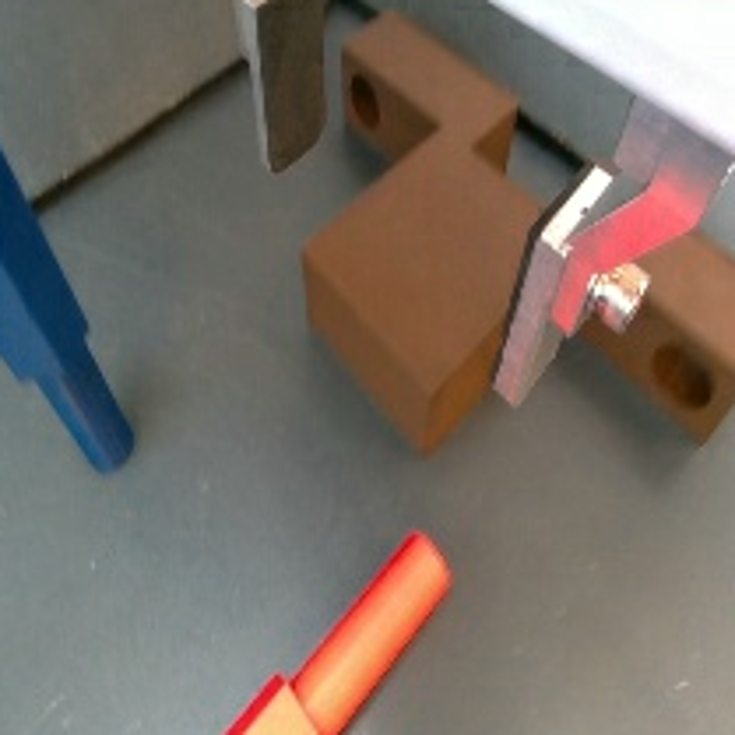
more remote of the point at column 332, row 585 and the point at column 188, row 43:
the point at column 188, row 43
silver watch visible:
no
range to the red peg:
136 millimetres
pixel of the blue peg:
column 12, row 269
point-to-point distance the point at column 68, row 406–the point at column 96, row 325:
59 millimetres
